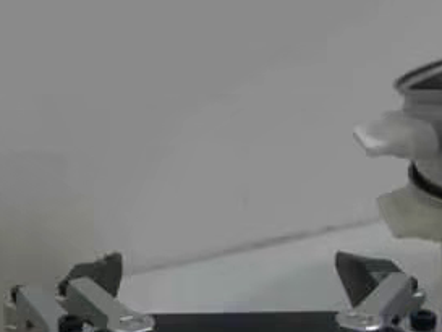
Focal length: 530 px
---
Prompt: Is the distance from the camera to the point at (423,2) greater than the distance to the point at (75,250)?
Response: no

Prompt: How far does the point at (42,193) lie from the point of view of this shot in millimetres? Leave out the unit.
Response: 792

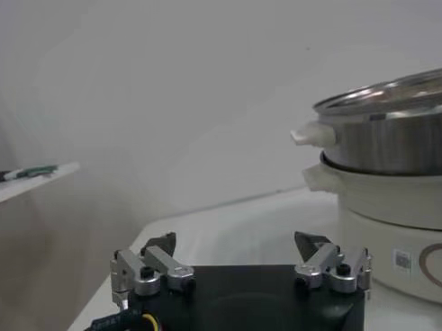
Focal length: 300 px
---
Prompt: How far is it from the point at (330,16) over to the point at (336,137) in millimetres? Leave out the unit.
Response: 449

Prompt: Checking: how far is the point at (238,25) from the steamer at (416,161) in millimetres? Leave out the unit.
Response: 539

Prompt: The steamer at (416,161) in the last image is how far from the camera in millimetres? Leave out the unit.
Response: 268

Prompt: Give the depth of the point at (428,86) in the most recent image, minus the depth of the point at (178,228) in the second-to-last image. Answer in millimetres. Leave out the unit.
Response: -332

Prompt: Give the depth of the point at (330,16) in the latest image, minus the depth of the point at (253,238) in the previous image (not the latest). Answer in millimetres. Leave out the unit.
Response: -124

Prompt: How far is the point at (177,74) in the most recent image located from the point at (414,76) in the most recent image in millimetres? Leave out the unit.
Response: 490

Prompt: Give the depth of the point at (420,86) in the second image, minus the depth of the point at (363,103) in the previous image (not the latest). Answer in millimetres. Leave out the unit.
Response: -266

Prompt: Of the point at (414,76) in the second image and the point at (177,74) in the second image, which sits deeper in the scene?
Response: point at (177,74) in the second image

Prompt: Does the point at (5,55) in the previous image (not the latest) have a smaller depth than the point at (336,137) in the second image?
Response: no

